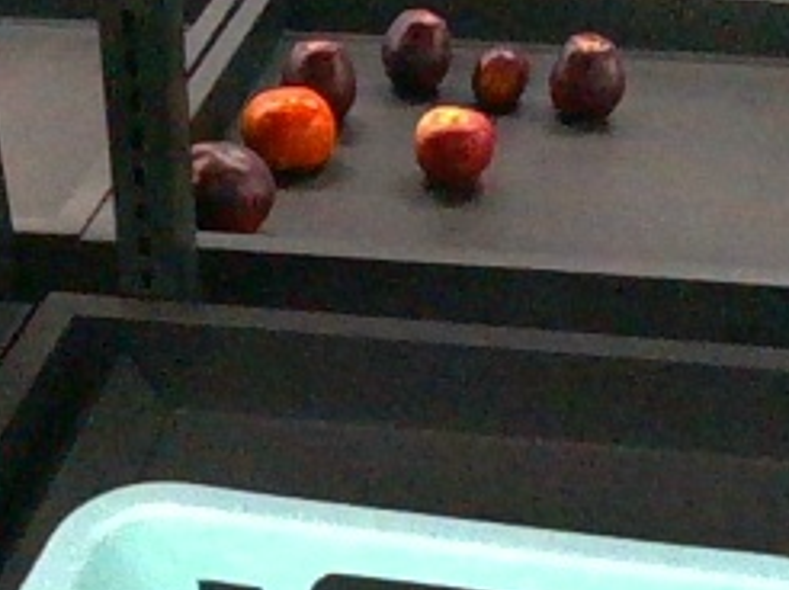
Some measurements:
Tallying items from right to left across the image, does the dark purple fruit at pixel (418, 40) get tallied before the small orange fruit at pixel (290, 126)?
Yes.
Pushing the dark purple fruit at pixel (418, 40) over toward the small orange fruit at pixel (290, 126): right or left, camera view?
Left.
